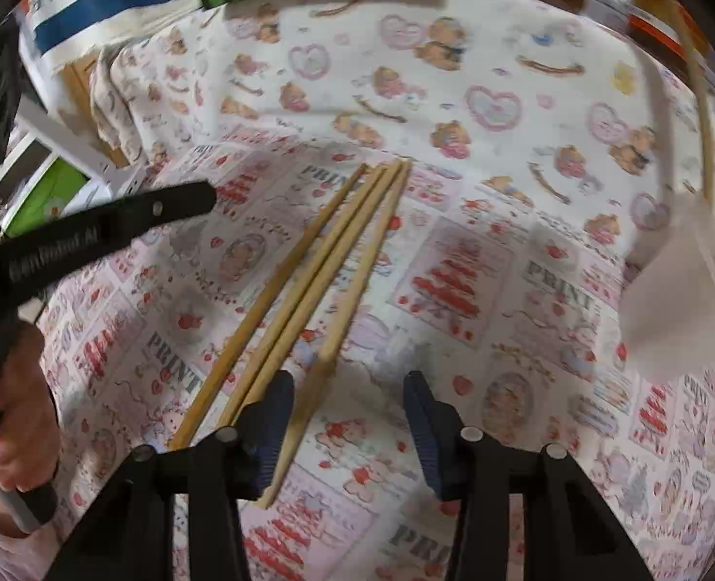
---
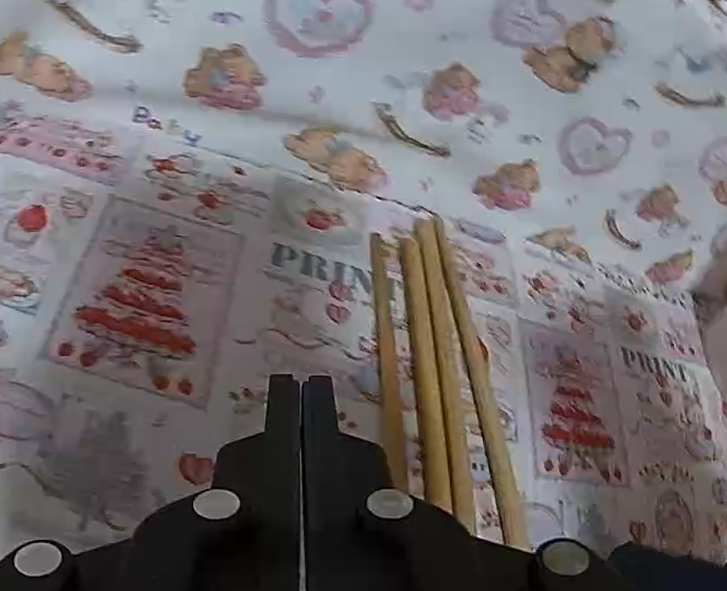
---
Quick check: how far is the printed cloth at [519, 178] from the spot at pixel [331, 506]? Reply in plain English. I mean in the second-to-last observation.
The distance is about 8.9 inches.
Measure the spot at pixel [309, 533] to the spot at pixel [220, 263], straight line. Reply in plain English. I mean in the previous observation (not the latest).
6.4 inches
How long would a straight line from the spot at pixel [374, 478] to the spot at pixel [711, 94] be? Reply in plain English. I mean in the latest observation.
Looks like 8.5 inches.
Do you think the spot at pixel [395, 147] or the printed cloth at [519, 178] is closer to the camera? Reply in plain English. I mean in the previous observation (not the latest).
Going with the printed cloth at [519, 178].
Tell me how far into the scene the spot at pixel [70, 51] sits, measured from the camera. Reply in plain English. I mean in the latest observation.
Somewhere near 7.0 inches.
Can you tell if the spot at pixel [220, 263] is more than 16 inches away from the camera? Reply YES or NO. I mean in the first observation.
NO
